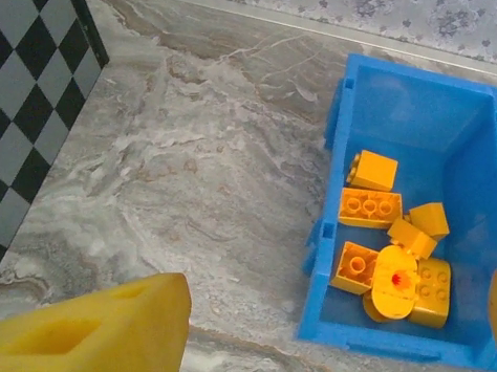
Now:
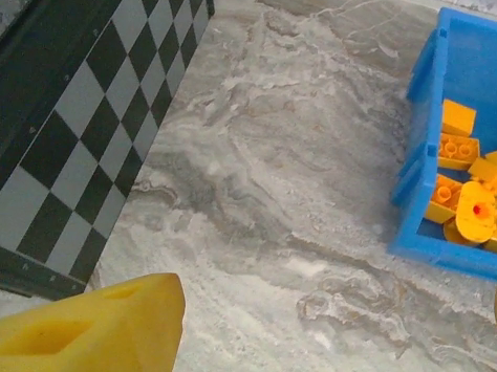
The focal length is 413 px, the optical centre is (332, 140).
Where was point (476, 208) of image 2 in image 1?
[395, 277]
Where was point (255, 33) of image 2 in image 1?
[155, 81]
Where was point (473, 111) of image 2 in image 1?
[394, 162]
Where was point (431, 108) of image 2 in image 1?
[330, 177]
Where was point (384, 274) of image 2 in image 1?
[294, 360]
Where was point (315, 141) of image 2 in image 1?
[218, 206]
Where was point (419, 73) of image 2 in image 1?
[332, 125]
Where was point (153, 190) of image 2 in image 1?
[18, 281]
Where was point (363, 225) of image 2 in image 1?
[271, 303]
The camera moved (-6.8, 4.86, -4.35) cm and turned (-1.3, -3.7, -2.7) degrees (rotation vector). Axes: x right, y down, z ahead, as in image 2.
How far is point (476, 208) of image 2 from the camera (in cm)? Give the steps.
Match in image 1: (395, 277)
Lens distortion: small
Corrected for the turn = (395, 277) rotated by (1.3, 3.7, 2.7) degrees = (416, 272)
Shift in y = 272 − 208 = 64 px
Pixels from centre = 272 − 140 = 132 px
Depth = (focal length × move down − pixels from centre × move ahead) ÷ shift = (413 × 4.86 − 132 × (-4.35)) ÷ 64 = (2007.18 − (-574.2)) ÷ 64 = 2581.38 ÷ 64 = 40.3 cm
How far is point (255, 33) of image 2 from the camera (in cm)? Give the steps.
Match in image 1: (155, 81)
Lens distortion: small
Corrected for the turn = (155, 81) rotated by (1.3, 3.7, 2.7) degrees = (188, 65)
Shift in x = 188 − 255 = -67 px
Pixels from centre = 188 − 332 = -144 px
Depth = (focal length × move right − pixels from centre × move ahead) ÷ shift = (413 × (-6.8) − (-144) × (-4.35)) ÷ (-67) = (-2808.4 − 626.4) ÷ (-67) = -3434.8 ÷ (-67) = 51.3 cm
